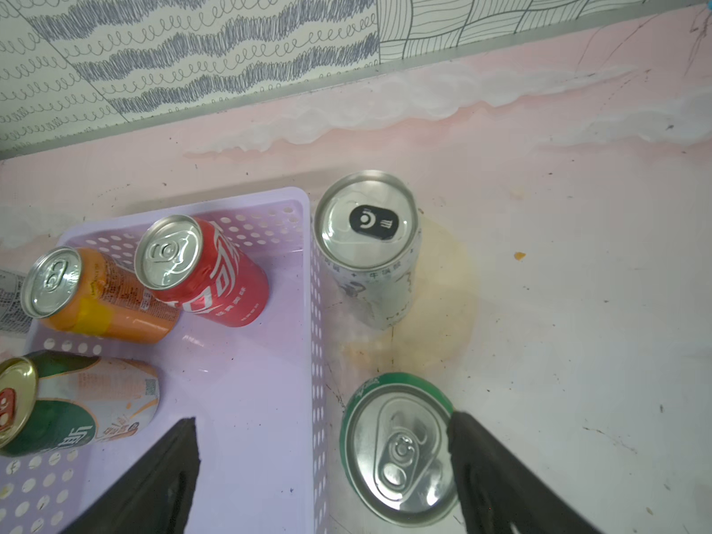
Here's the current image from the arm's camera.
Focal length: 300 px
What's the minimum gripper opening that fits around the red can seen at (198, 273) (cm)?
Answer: about 6.1 cm
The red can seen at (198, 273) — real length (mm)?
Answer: about 117 mm
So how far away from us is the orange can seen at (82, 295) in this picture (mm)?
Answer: about 226 mm
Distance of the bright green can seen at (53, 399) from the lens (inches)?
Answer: about 8.0 in
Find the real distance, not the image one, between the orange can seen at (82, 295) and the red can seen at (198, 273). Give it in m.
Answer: about 0.098 m
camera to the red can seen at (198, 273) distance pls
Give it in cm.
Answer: about 20.8 cm
